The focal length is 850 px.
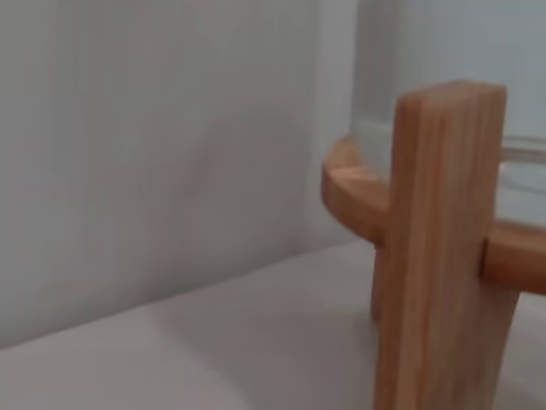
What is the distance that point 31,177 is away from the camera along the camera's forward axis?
1.228ft

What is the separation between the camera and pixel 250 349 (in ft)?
1.254

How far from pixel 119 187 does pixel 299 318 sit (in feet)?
0.350

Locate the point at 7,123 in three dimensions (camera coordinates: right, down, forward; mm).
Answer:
(-111, -34, 358)

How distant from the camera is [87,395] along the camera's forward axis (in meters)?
0.344

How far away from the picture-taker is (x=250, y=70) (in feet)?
1.438

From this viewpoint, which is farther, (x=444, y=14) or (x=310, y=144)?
(x=310, y=144)

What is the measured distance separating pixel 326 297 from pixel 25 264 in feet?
0.483

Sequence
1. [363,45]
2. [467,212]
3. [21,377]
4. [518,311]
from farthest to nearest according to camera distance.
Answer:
[518,311] → [21,377] → [363,45] → [467,212]

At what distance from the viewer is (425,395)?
0.219 meters

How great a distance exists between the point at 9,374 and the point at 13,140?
0.097m

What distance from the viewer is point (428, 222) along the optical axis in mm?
203

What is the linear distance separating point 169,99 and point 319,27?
0.102 meters

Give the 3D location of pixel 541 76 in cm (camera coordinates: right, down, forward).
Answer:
(7.4, -3.6, 23.3)

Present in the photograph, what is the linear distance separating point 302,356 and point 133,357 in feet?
0.240

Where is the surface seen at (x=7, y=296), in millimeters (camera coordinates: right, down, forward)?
(-119, 41, 388)

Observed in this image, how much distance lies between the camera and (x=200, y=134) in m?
0.429

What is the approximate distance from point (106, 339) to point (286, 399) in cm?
9.2

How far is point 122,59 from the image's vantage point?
0.383 m

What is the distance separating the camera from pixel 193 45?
0.408m

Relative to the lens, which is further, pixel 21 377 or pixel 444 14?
pixel 21 377

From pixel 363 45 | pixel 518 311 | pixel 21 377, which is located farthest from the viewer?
pixel 518 311
